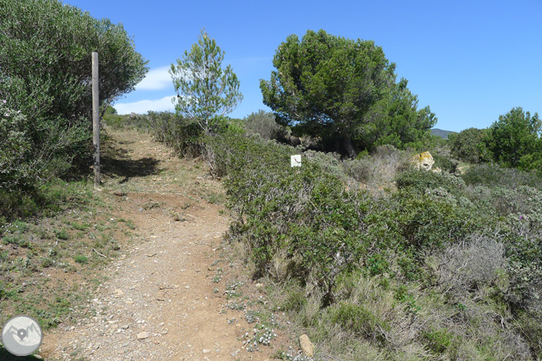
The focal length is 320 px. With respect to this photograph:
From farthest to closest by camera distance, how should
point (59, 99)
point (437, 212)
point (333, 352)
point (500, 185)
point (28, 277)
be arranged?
point (500, 185), point (59, 99), point (437, 212), point (28, 277), point (333, 352)

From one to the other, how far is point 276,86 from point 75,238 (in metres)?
15.2

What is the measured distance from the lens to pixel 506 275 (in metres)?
4.41

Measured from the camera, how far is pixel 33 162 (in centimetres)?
656

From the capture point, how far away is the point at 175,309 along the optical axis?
4165 mm

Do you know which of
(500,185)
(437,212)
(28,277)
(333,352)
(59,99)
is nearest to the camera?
(333,352)

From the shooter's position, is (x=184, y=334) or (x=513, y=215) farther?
(x=513, y=215)

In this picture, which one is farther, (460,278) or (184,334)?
(460,278)

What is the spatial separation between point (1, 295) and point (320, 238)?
3.92 meters

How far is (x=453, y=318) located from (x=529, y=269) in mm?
1253

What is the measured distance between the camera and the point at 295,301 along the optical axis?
3.98 metres

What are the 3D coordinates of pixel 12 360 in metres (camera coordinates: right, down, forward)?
(-2.44, 1.70, 3.01)

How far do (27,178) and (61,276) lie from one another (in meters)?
2.78

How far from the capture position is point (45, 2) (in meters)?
8.73

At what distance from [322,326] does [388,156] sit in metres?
14.8

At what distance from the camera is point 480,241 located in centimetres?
497

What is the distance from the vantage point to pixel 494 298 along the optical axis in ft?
14.7

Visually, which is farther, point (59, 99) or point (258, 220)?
point (59, 99)

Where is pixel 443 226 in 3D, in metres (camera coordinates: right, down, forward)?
(2.72, 0.73, 5.07)

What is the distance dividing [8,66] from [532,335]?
11288 mm

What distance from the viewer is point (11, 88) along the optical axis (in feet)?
23.6

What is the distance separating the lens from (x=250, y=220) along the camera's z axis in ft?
15.8

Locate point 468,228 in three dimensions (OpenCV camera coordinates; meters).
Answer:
(3.16, 0.77, 5.14)
